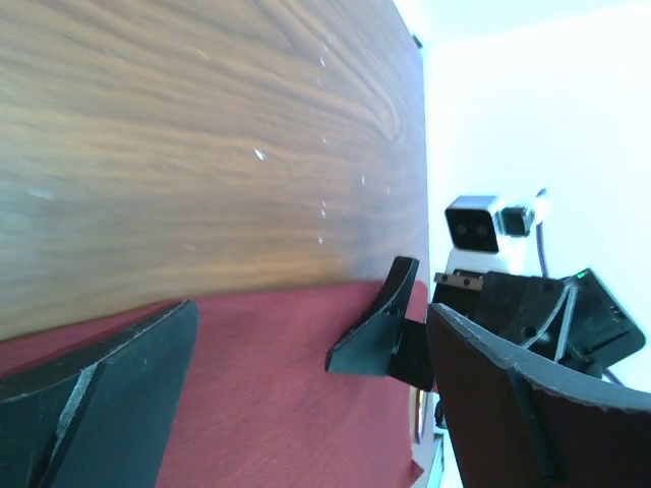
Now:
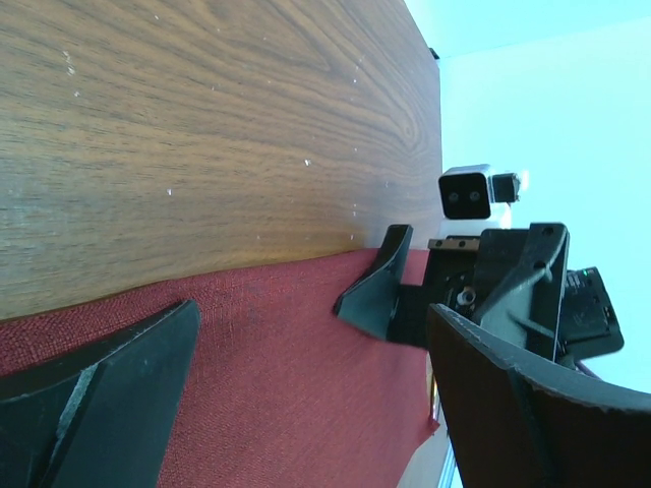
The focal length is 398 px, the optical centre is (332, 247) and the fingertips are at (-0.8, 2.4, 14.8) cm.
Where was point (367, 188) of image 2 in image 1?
[339, 184]
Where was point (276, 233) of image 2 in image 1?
[219, 241]
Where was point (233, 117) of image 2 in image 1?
[149, 96]
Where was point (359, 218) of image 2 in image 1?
[329, 218]
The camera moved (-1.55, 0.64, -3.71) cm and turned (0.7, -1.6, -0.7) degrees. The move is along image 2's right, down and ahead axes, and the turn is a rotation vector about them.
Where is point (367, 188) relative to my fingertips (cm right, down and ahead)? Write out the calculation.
Same point in image 1: (339, 184)
Lens distortion: small
With the camera's turn undone = (339, 184) rotated by (-0.7, 1.6, 0.7) degrees = (351, 189)
Shift in x = 351 − 367 = -16 px
Pixels from centre = 351 − 332 = 19 px
Depth = (focal length × move right − pixels from centre × move ahead) ÷ shift = (398 × (-1.55) − 19 × (-3.71)) ÷ (-16) = (-616.9 − (-70.49)) ÷ (-16) = -546.41 ÷ (-16) = 34.2 cm
Right of the camera = (x − centre x) × depth ÷ focal length = (367 − 332) × 34.2 ÷ 398 = 3.0 cm
Down from the camera = (y − centre y) × depth ÷ focal length = (188 − 247) × 34.2 ÷ 398 = -5.1 cm
From the fingertips = (right, down, depth) − fingertips = (3.0, -5.1, 34.2) − (-0.8, 2.4, 14.8) = (3.8, -7.5, 19.4) cm
If I closed now, would that point be between the fingertips? no
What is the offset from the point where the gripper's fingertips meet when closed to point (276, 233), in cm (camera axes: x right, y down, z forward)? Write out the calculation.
Same point in image 1: (219, 241)
Lens distortion: small
With the camera's turn undone = (219, 241) rotated by (-0.7, 1.6, 0.7) degrees = (231, 245)
Shift in x = 231 − 276 = -45 px
Pixels from centre = 231 − 332 = -101 px
Depth = (focal length × move right − pixels from centre × move ahead) ÷ shift = (398 × (-1.55) − (-101) × (-3.71)) ÷ (-45) = (-616.9 − 374.71) ÷ (-45) = -991.61 ÷ (-45) = 22.0 cm
Right of the camera = (x − centre x) × depth ÷ focal length = (276 − 332) × 22.0 ÷ 398 = -3.1 cm
Down from the camera = (y − centre y) × depth ÷ focal length = (233 − 247) × 22.0 ÷ 398 = -0.8 cm
From the fingertips = (right, down, depth) − fingertips = (-3.1, -0.8, 22.0) − (-0.8, 2.4, 14.8) = (-2.3, -3.2, 7.2) cm
If I closed now, would that point be between the fingertips? no
